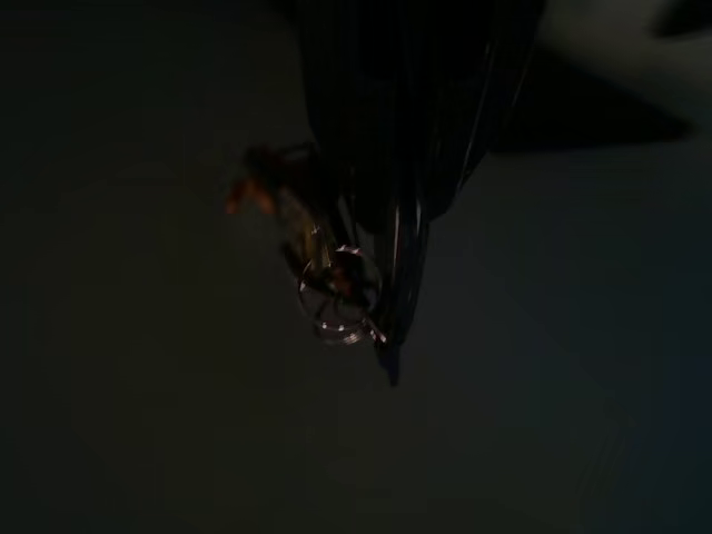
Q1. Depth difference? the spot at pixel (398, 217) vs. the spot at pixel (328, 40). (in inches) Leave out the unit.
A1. 0.8

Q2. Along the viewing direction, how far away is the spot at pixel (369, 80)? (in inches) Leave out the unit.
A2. 2.5

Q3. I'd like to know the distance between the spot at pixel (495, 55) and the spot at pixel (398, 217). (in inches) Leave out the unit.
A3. 1.2

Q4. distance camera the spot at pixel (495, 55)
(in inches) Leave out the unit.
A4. 2.4

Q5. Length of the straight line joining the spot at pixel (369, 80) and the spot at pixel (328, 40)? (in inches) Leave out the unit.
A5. 0.3

